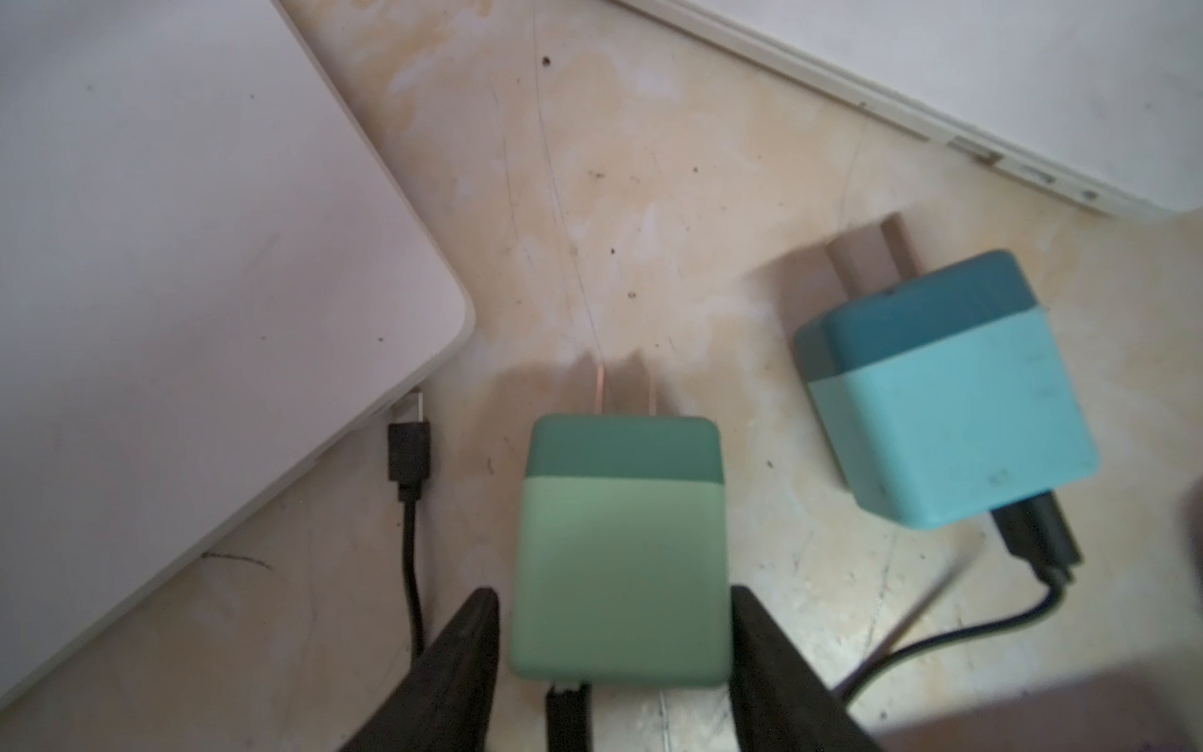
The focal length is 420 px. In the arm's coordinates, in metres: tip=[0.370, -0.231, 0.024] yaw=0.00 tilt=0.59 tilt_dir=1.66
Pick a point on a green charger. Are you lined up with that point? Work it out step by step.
Green charger: pixel (623, 553)
Spot straight below the gripper: (606, 610)
Offset right in the picture ≈ 0.005 m
Offset up in the picture ≈ 0.017 m
Picture right, in the arm's axes = (cos(yaw), sin(yaw)) = (cos(0.00), sin(0.00)) = (1.000, 0.000)
Picture up, in the arm's axes = (-sin(yaw), cos(yaw)) = (0.000, 1.000)
Move = offset right × picture right + offset up × picture up = 0.005 × (1.000, 0.000) + 0.017 × (0.000, 1.000) = (0.005, 0.017) m
Goal = tip + move = (0.370, -0.231) + (0.005, 0.017) = (0.375, -0.214) m
Length of the move = √(0.005² + 0.017²) = 0.018 m
Lined up (within 0.02 m)? 0.018 < 0.02, so yes
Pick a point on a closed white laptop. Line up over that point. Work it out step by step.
Closed white laptop: pixel (196, 260)
Spot straight below the gripper: (606, 610)
Offset right in the picture ≈ -0.105 m
Offset up in the picture ≈ 0.079 m
Picture right, in the arm's axes = (cos(yaw), sin(yaw)) = (cos(0.00), sin(0.00)) = (1.000, 0.000)
Picture up, in the arm's axes = (-sin(yaw), cos(yaw)) = (0.000, 1.000)
Move = offset right × picture right + offset up × picture up = -0.105 × (1.000, 0.000) + 0.079 × (0.000, 1.000) = (-0.105, 0.079) m
Goal = tip + move = (0.370, -0.231) + (-0.105, 0.079) = (0.265, -0.152) m
Length of the move = √((-0.105)² + 0.079²) = 0.131 m
Already lined up (within 0.02 m)? 0.131 ≥ 0.02, so no
